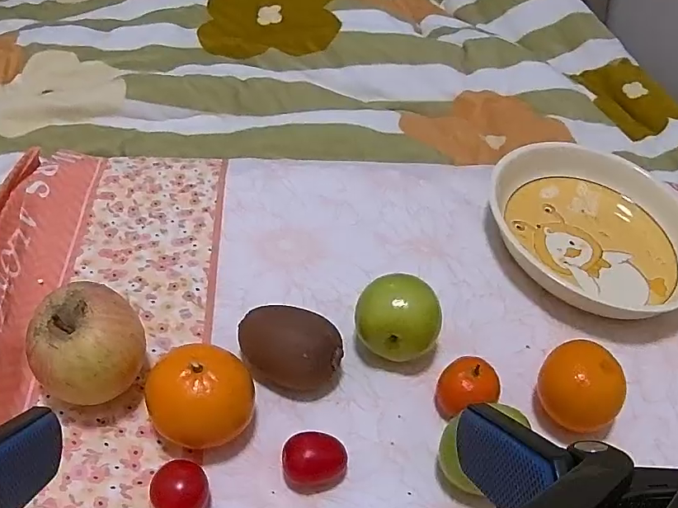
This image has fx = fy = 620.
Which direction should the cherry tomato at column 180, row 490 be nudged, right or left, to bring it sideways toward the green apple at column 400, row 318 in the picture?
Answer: right
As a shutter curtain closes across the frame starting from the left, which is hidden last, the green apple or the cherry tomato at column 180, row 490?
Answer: the green apple
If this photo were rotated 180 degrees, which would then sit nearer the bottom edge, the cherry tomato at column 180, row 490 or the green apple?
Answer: the green apple
